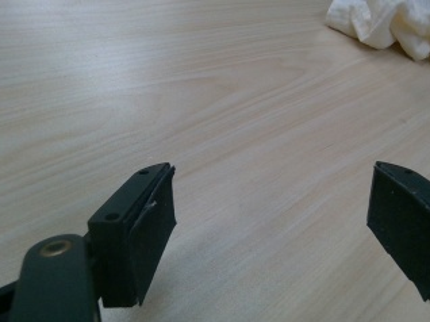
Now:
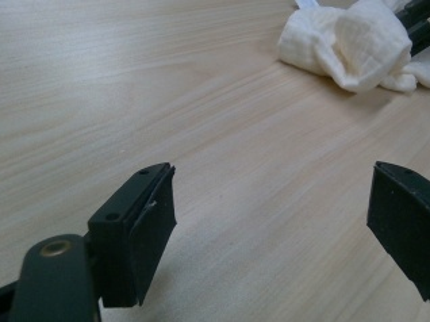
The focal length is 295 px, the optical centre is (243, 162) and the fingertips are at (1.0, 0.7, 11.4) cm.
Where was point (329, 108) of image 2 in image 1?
[347, 125]
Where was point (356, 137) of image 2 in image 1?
[371, 153]
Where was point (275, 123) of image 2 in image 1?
[294, 137]
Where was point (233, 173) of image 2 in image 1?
[253, 184]
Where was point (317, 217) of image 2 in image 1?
[331, 229]
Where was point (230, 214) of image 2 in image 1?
[249, 222]
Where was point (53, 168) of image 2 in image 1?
[82, 173]
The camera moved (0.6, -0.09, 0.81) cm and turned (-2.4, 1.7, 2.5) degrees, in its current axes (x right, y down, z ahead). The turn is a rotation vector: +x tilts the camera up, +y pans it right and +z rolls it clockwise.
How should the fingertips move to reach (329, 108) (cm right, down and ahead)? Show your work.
In image 1: (347, 125)
Lens distortion: small
Without the rotation = (347, 125) rotated by (2.4, -1.7, -2.5) degrees = (336, 108)
Parallax in x = 336 - 329 = 7 px, too small to triangulate
Depth by eye ~ 21.7 cm
Right of the camera = (x - centre x) * depth / focal length = (329 - 243) * 21.7 / 295 = 6.3 cm
Down from the camera = (y - centre y) * depth / focal length = (108 - 162) * 21.7 / 295 = -4.0 cm
From the fingertips = (right, down, depth) - fingertips = (6.3, -4.0, 21.7) - (1.0, 0.7, 11.4) = (5.3, -4.7, 10.3) cm
Between the fingers? no
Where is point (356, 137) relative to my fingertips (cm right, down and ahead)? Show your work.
In image 1: (371, 153)
Lens distortion: small
Without the rotation = (371, 153) rotated by (2.4, -1.7, -2.5) degrees = (360, 135)
Parallax in x = 360 - 356 = 4 px, too small to triangulate
Depth by eye ~ 20.4 cm
Right of the camera = (x - centre x) * depth / focal length = (356 - 243) * 20.4 / 295 = 7.8 cm
Down from the camera = (y - centre y) * depth / focal length = (137 - 162) * 20.4 / 295 = -1.7 cm
From the fingertips = (right, down, depth) - fingertips = (7.8, -1.7, 20.4) - (1.0, 0.7, 11.4) = (6.8, -2.4, 9.0) cm
Between the fingers? no
